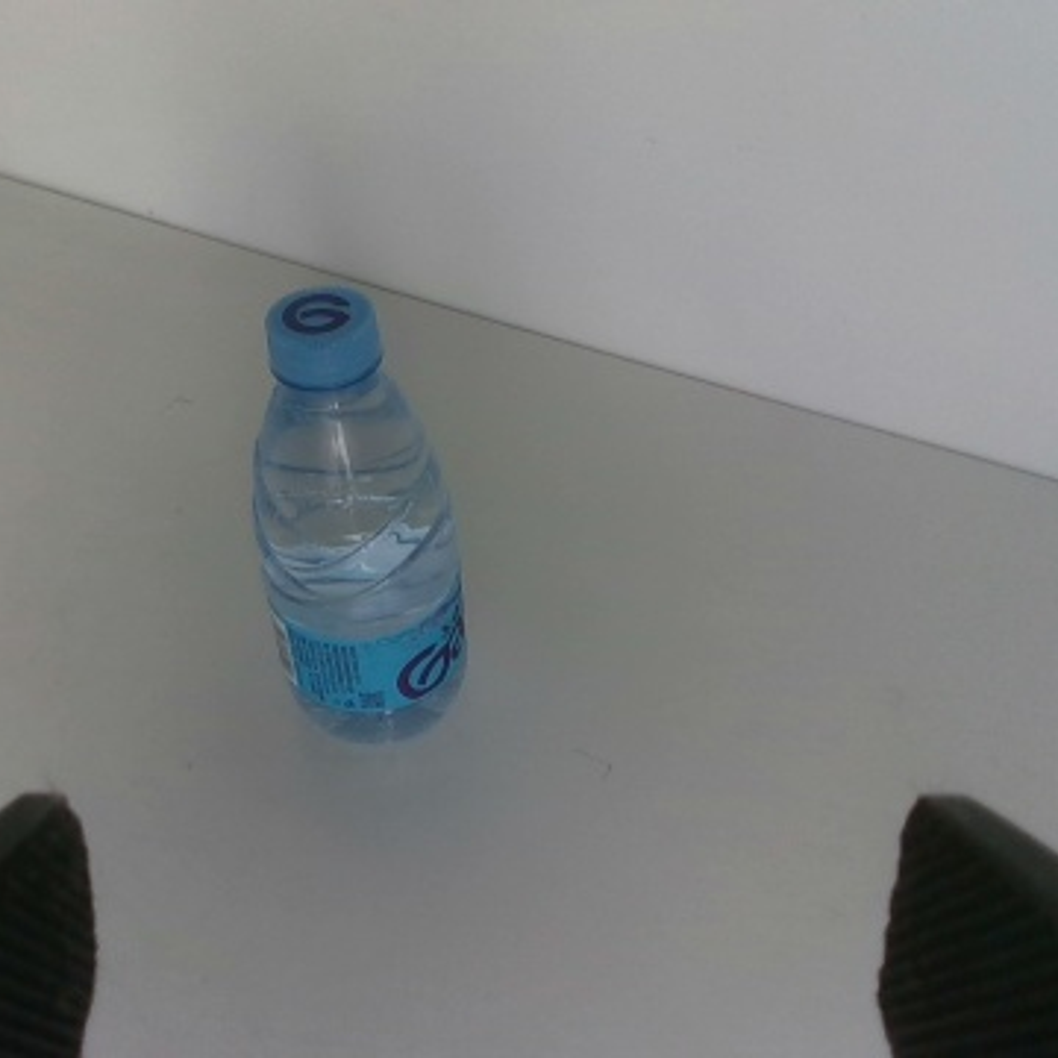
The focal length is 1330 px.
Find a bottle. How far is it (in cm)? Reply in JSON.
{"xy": [354, 518], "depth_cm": 39.4}
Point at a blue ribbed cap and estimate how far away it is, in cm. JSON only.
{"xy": [321, 321], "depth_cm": 36.7}
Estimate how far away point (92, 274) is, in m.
0.69
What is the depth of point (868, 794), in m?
0.44
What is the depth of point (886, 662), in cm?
48.0
